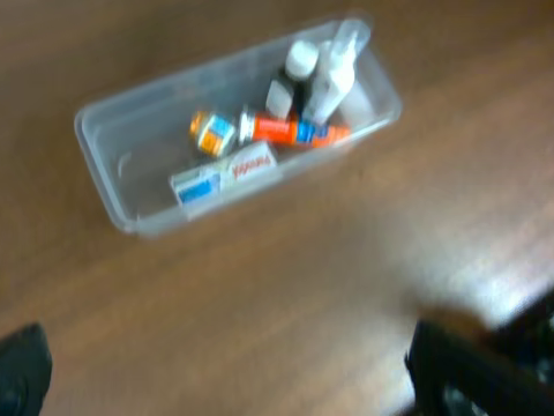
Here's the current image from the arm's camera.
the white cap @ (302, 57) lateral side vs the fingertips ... right
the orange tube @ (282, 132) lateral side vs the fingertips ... right
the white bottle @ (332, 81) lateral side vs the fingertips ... right
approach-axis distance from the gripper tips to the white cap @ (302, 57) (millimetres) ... 338
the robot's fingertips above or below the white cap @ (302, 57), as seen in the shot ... below
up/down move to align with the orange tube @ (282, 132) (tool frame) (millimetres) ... down: 45
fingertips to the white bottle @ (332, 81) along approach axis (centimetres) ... 35
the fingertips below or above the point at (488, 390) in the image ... above
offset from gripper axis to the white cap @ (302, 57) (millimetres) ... right: 71, up: 43
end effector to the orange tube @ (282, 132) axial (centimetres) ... 38
